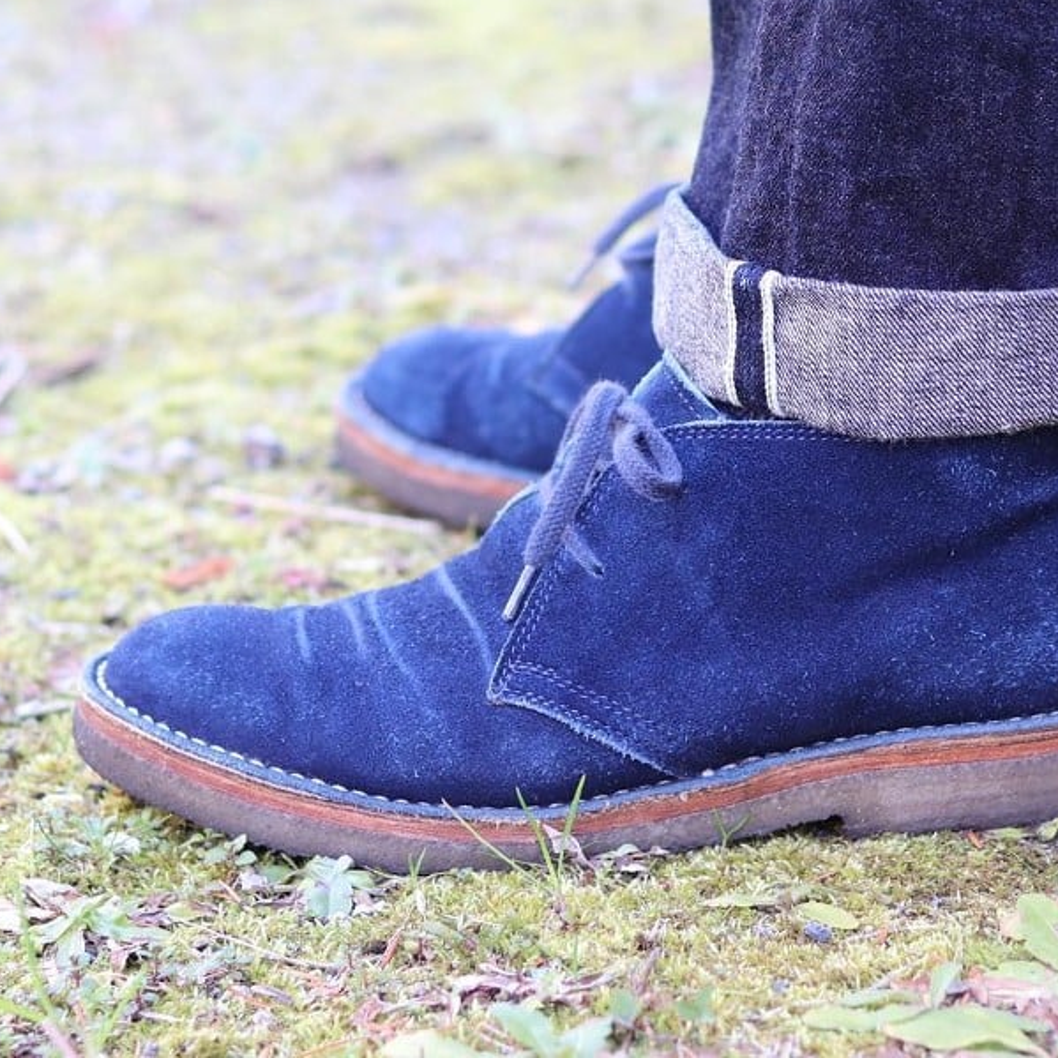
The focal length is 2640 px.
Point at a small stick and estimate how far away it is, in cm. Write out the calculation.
Pixel: (318, 511)
Edges: (211, 493), (440, 529)
Span in pixels = √((440 - 211)² + (529 - 493)²) = 232 px
Actual span ≈ 8.5 cm
Depth = focal length × actual span / span in pixels = 2640 × 8.5 / 232 = 96.7 cm
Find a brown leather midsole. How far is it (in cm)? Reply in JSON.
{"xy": [634, 801], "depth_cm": 71.1}
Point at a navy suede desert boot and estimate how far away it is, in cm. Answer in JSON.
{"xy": [686, 654], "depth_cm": 70.3}
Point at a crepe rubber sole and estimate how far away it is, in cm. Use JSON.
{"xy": [666, 808], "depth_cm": 71.2}
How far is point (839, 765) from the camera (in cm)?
71.3
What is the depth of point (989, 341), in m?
0.663
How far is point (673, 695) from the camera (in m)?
0.703
